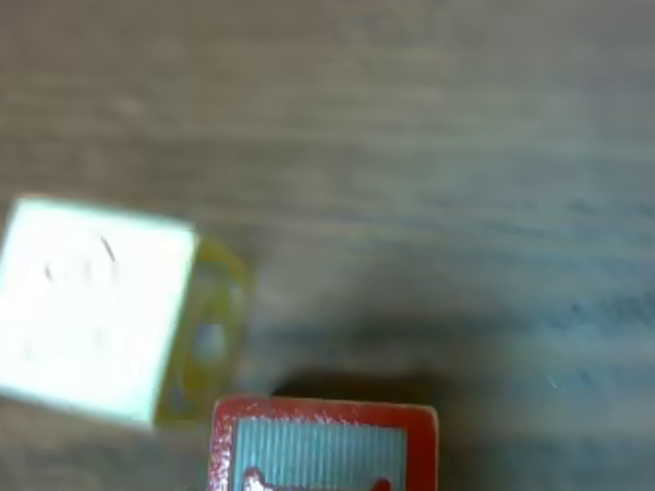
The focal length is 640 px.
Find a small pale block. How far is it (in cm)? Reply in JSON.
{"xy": [117, 292], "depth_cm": 9.3}
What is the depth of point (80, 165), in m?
0.13
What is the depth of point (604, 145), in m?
0.11
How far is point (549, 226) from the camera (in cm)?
11.3
